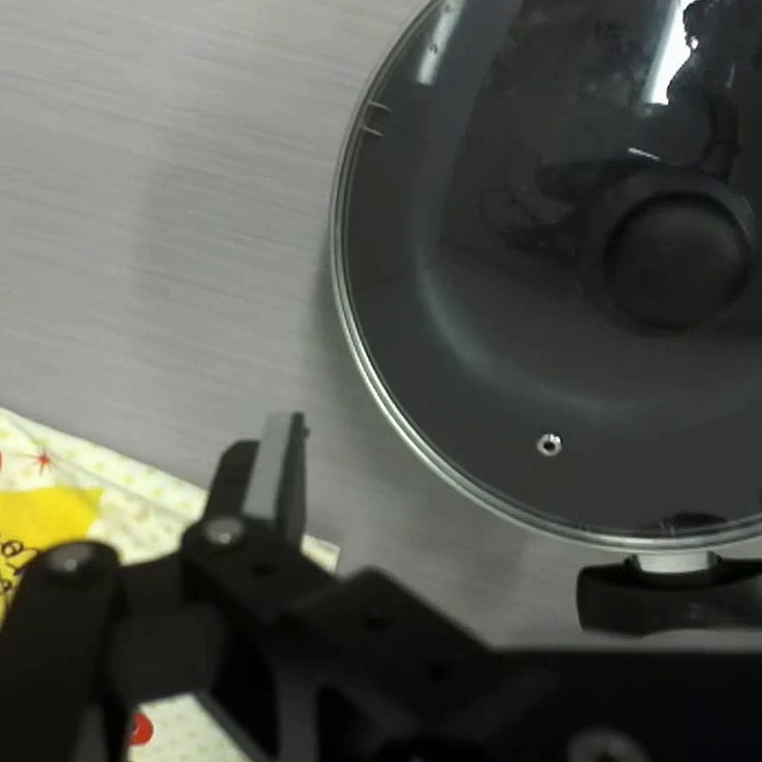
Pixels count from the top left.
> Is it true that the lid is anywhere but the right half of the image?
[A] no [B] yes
A
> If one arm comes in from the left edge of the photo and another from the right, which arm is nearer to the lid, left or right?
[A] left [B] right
B
